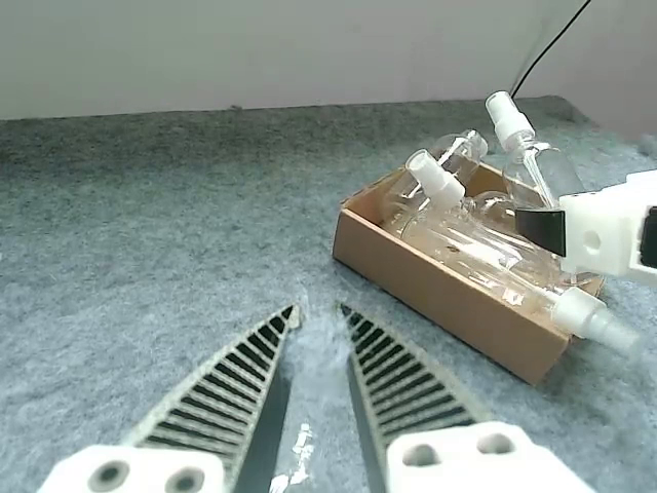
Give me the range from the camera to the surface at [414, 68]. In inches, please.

Around 21.6 in.

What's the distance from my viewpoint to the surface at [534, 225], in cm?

That's 22.1 cm.

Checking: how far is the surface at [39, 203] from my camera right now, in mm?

Looks like 315 mm.

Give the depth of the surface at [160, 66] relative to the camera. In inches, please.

Estimated at 16.5 in.

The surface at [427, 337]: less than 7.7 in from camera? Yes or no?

No.

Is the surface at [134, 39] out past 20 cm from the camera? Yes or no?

Yes.

